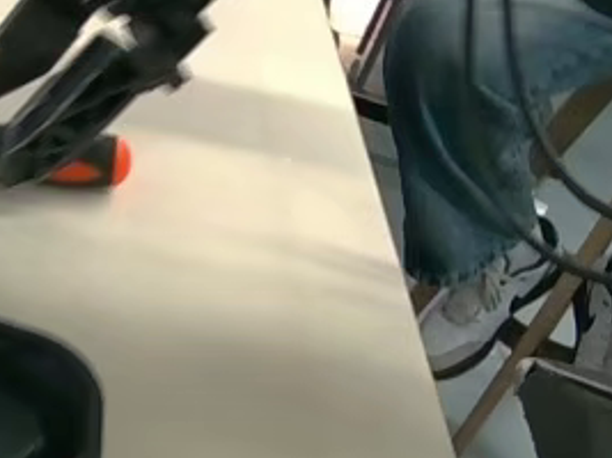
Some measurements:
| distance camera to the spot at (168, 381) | 30.2 centimetres |
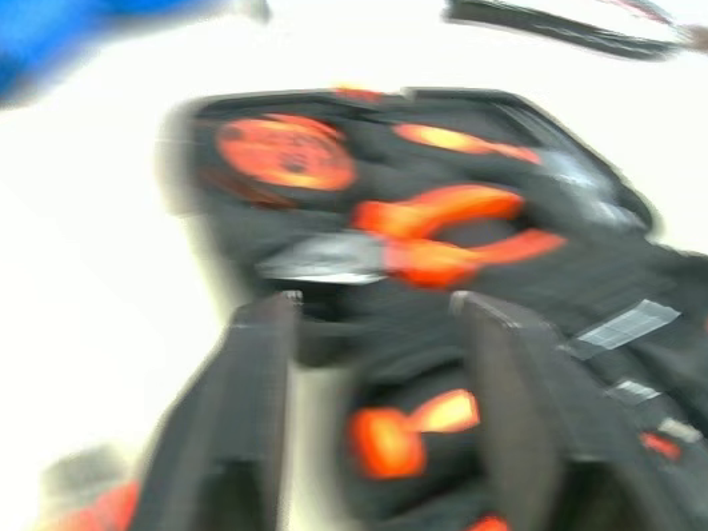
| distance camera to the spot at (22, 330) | 16.0 centimetres |
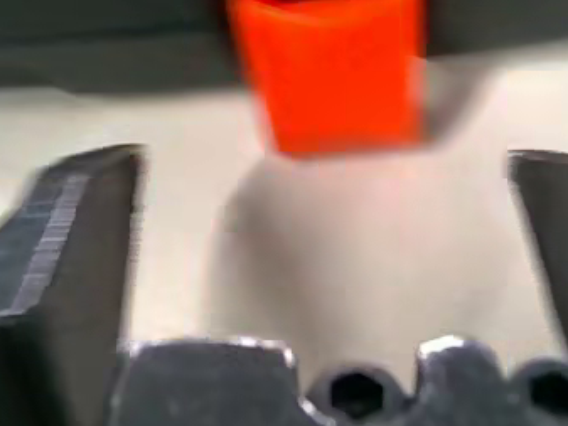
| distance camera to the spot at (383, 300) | 11.9 centimetres |
